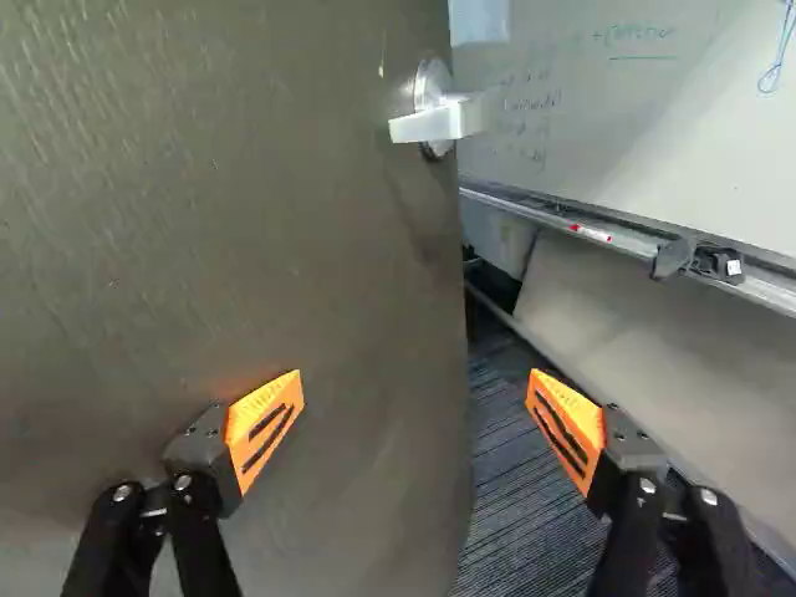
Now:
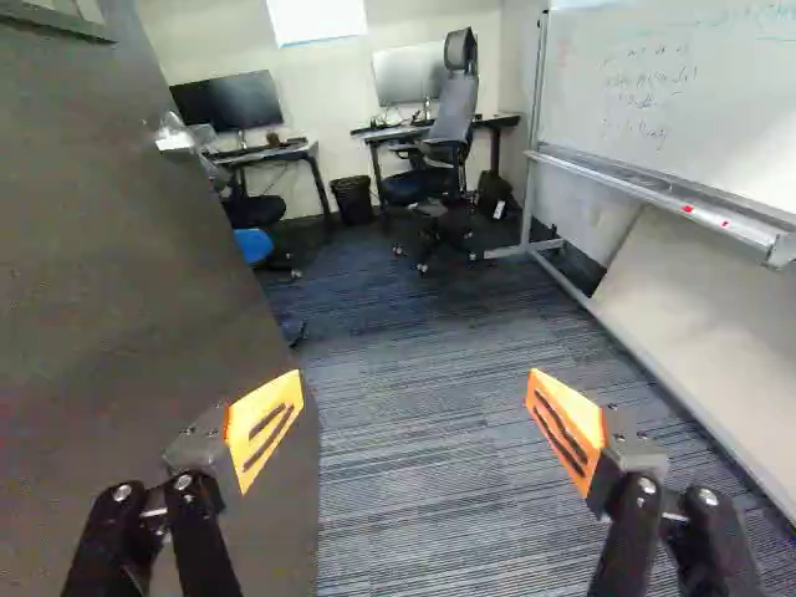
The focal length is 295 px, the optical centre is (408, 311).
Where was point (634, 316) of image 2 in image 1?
[552, 328]
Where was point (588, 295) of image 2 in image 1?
[509, 311]
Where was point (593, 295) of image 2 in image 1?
[514, 310]
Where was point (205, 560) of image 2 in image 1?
on the gripper
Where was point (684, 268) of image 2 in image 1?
[585, 279]
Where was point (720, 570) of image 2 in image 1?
on the gripper
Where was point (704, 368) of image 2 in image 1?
[621, 373]
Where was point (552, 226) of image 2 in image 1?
[469, 247]
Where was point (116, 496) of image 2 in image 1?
on the gripper
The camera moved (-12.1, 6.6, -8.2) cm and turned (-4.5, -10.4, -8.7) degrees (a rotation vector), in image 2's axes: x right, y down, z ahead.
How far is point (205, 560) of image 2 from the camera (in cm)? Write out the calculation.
Match in image 1: it moves with the camera, so can't triangulate
Estimated depth ≈ 8.0 cm
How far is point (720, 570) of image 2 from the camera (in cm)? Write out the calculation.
Match in image 1: it moves with the camera, so can't triangulate
Estimated depth ≈ 7.5 cm
